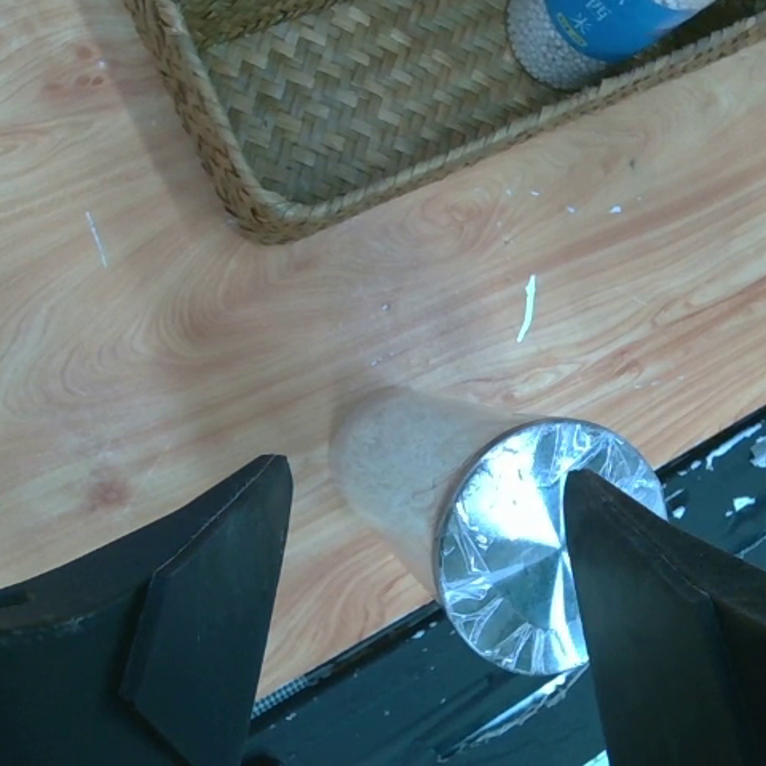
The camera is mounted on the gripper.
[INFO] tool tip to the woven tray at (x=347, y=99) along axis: 0.21 meters
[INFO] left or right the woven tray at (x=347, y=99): left
